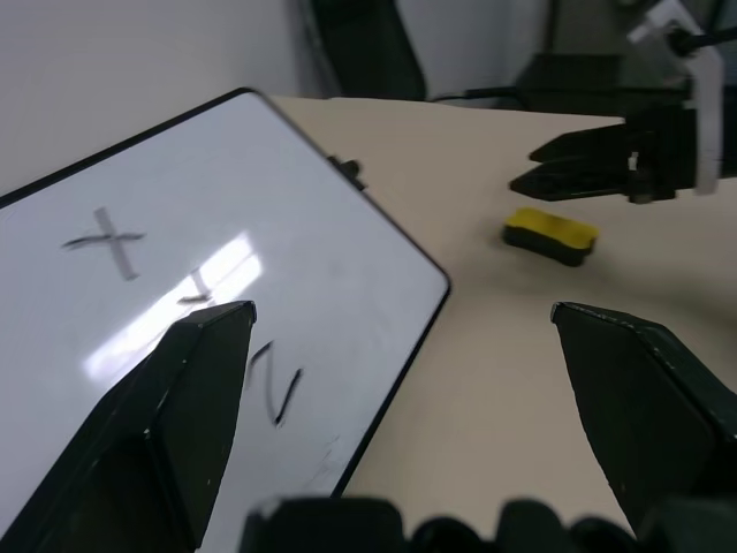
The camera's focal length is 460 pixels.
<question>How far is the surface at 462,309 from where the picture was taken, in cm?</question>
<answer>30.8</answer>
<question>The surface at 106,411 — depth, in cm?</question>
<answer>6.1</answer>
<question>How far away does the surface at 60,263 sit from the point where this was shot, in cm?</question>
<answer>18.1</answer>
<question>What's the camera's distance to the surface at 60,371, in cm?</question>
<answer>16.4</answer>
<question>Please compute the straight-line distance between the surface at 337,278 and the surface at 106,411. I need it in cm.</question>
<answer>19.2</answer>
